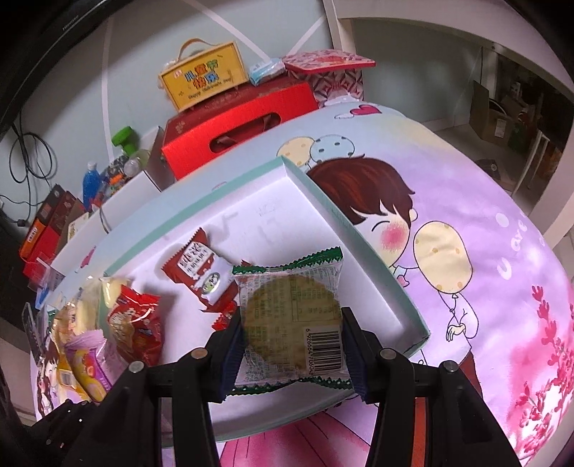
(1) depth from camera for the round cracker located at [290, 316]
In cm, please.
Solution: 10.6 cm.
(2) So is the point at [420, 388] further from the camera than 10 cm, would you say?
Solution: No.
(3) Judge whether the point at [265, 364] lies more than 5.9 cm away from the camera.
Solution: Yes.
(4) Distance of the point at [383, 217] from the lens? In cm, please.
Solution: 18.5 cm.
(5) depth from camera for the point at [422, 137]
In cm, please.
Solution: 23.3 cm.
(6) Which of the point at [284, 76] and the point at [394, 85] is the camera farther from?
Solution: The point at [394, 85].
